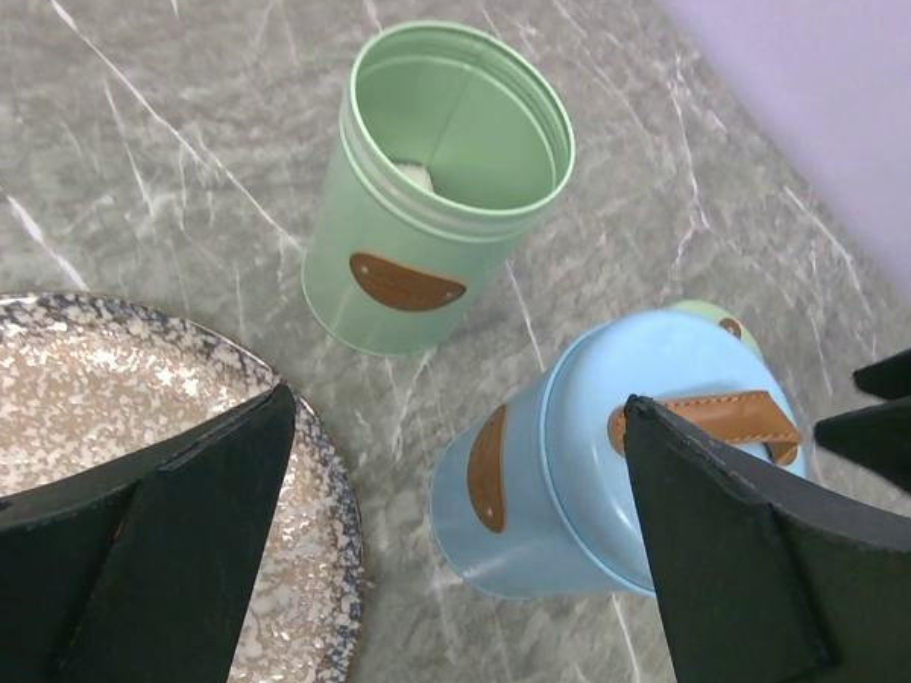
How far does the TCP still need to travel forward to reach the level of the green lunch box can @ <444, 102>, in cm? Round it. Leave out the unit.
21
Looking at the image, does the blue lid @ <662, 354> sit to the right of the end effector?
Yes
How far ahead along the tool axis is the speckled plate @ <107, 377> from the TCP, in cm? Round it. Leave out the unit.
9
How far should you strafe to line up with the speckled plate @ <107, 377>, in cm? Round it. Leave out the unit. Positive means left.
+18
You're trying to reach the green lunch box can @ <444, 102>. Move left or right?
left
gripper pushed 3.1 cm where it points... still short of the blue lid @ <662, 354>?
Yes
